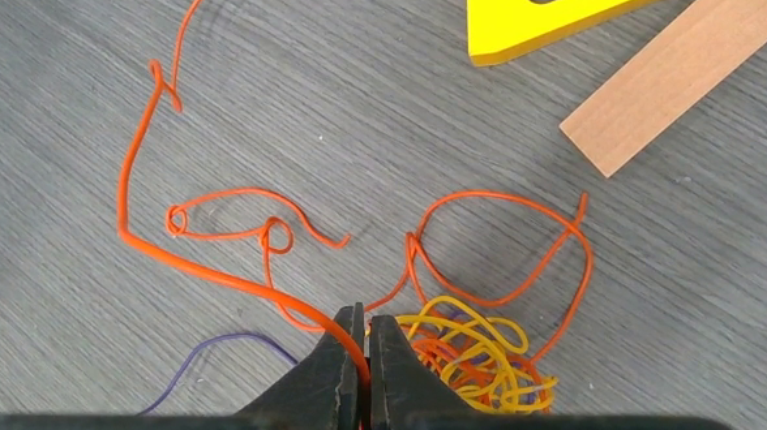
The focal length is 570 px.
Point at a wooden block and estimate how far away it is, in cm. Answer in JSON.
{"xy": [741, 12], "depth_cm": 17.8}
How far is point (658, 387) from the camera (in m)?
0.204
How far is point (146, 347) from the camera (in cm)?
27.4
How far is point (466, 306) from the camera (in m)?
0.222
